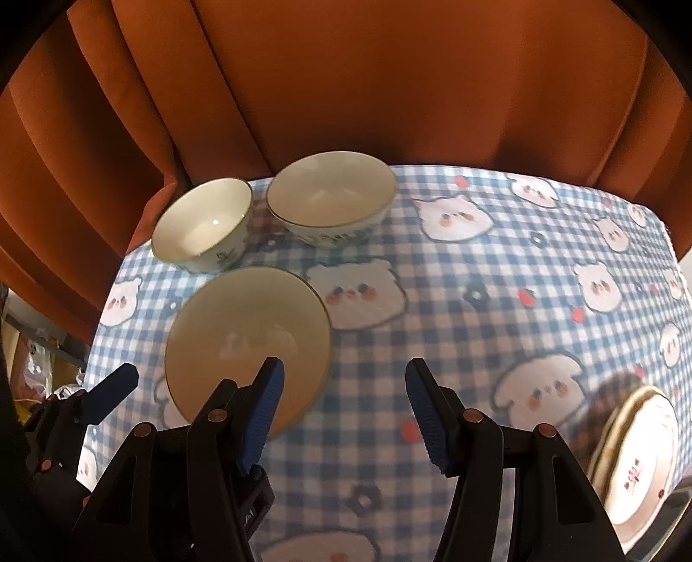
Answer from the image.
- Measure the surface at (482, 286) to the rust curtain seen at (389, 87), straight line.
- 25.4 centimetres.
- What depth would a depth sensor at the camera report for the rust curtain seen at (389, 87)?
- 24.1 centimetres.
- Find the depth of the surface at (482, 286).
- 24.5 centimetres.
- Need depth of the surface at (437, 288) from the camera.
- 24.9 centimetres.
- Checking: how far is the surface at (302, 87) from my camera right now?
- 23.8 centimetres.
- I wonder if the surface at (483, 426) is further away from the camera than the surface at (235, 184).
- No.
